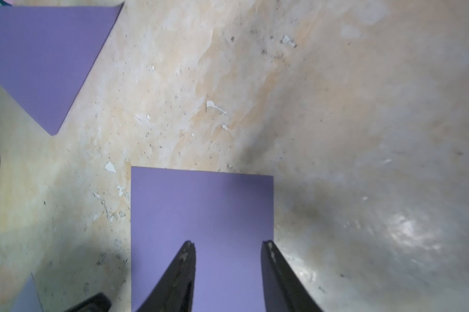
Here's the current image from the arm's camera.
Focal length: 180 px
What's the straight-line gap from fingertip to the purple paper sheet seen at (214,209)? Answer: I estimate 0.046 m.
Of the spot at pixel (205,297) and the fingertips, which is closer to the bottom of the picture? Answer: The spot at pixel (205,297) is nearer the bottom of the picture than the fingertips.
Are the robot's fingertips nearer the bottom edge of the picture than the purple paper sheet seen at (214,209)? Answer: Yes.
